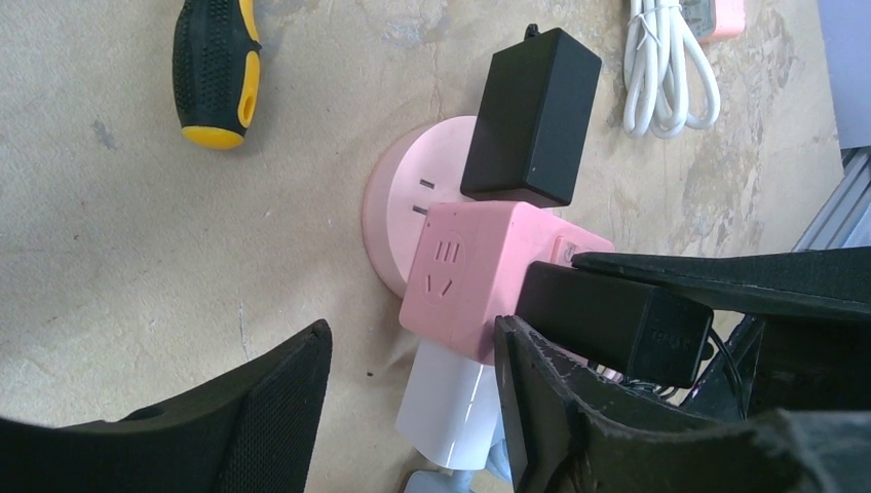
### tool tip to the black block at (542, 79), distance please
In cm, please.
approx 11.0 centimeters

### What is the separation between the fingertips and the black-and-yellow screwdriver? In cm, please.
11.8 centimeters from the fingertips.

